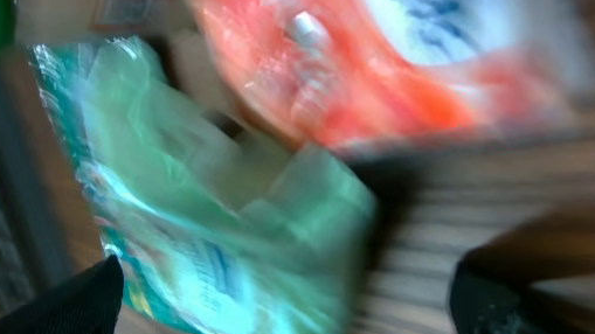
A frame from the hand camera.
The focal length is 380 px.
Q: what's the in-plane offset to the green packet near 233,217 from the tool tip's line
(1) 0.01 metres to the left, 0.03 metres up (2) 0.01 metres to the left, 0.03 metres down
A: (1) 0.01 metres to the left, 0.03 metres up
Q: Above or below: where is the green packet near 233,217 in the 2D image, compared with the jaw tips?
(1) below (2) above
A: (2) above
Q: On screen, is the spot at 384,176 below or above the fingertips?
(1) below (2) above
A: (2) above
